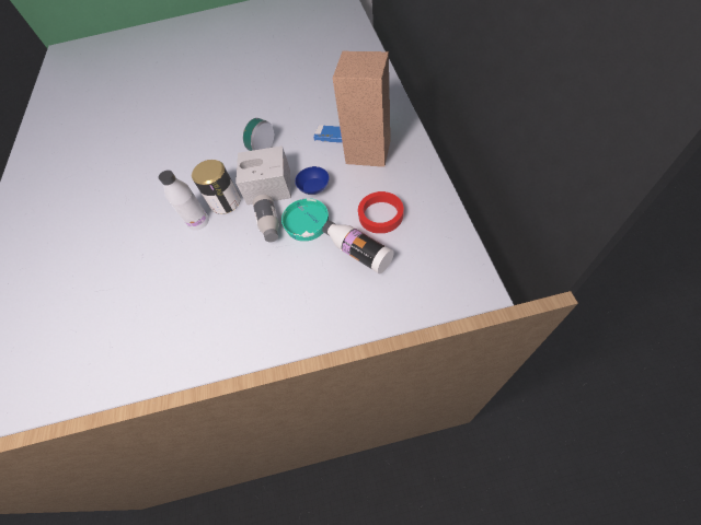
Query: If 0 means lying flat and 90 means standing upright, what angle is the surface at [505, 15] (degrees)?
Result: 90
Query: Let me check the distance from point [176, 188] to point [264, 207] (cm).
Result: 18.0
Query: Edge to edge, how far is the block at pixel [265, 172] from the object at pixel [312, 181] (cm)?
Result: 1.7
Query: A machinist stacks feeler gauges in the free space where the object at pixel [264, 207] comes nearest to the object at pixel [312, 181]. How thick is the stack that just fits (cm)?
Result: 6.2
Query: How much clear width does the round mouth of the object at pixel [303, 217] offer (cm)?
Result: 10.1
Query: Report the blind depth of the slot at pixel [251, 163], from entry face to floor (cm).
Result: 2.3
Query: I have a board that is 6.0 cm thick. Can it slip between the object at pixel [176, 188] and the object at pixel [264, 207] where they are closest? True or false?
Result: true
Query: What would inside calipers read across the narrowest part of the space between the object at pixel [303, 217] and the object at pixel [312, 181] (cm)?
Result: 1.3
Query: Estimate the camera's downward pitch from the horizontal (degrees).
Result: 58
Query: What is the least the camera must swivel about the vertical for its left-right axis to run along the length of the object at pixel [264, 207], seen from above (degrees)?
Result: 73
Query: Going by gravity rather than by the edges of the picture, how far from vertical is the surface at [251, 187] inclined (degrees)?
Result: 0
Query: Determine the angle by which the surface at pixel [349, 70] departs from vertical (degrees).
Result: 90
